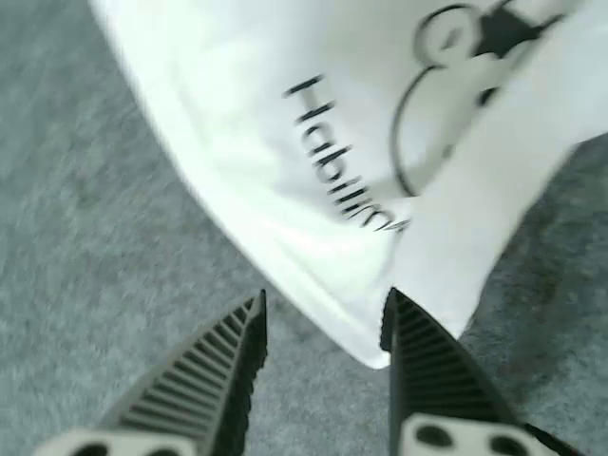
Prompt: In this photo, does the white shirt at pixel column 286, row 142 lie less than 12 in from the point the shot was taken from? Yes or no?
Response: yes

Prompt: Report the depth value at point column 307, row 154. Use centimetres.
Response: 21

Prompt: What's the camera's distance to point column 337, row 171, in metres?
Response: 0.22

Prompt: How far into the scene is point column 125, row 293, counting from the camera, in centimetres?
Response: 24

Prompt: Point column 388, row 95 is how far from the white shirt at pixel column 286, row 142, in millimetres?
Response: 54

